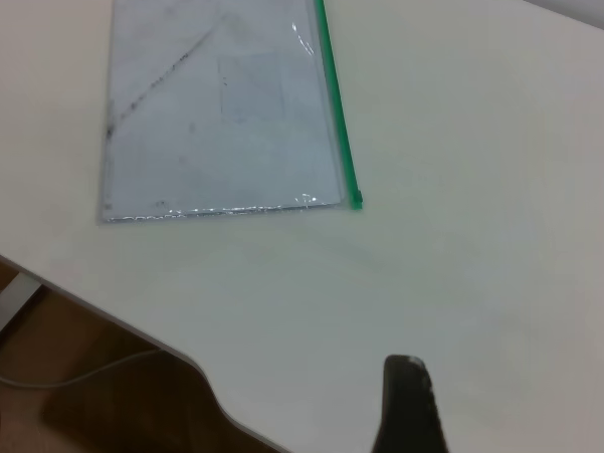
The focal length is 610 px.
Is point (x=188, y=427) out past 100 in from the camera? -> no
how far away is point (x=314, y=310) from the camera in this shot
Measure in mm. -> 505 mm
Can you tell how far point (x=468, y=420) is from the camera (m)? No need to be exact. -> 0.46 m
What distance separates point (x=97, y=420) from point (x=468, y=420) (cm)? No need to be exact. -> 97 cm
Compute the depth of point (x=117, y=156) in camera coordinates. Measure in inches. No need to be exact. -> 23 in
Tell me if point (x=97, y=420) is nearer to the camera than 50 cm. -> no
